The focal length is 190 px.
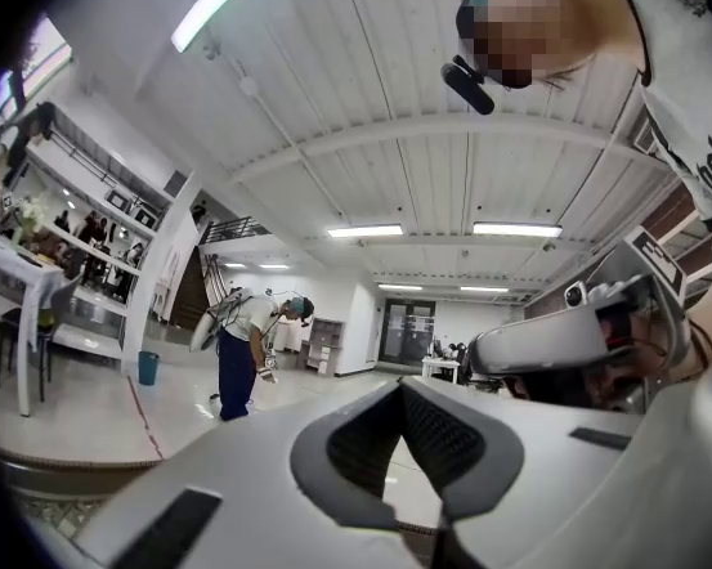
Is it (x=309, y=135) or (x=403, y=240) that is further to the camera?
(x=403, y=240)

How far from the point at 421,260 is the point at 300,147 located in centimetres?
276.8

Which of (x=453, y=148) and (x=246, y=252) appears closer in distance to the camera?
(x=453, y=148)

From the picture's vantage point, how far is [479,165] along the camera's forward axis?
58.79 inches

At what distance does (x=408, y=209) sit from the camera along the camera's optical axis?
237.3 cm

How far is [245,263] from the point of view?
14.249 ft

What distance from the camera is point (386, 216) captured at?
103.21 inches

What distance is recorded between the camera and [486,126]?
1023 mm

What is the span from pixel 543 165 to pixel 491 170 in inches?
21.57

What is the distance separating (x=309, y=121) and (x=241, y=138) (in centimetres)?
84.5

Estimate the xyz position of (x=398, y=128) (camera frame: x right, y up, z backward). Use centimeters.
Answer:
(29.4, 124.9, -128.0)

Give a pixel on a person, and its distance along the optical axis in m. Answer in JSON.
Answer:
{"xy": [240, 346], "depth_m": 1.388}

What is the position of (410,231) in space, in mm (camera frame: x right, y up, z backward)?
(804, 819, -2810)

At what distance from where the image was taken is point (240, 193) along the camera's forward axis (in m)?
2.418

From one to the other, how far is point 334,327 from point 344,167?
2.775 meters

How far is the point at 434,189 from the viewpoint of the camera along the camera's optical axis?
196.7 cm

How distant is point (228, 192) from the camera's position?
2344mm

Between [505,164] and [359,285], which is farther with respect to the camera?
[359,285]
